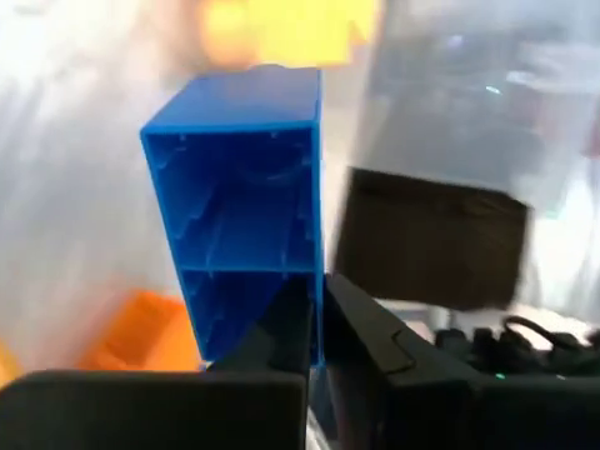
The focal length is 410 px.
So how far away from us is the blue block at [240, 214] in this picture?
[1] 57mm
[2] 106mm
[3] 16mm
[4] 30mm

2

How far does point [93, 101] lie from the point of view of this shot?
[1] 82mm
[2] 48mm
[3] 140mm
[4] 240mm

3

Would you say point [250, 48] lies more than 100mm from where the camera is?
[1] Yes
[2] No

1

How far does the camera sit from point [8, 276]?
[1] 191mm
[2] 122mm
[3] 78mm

2

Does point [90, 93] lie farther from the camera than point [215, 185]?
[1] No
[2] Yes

2

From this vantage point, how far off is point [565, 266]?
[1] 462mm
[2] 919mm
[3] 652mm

3

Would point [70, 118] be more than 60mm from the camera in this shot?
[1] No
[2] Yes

2

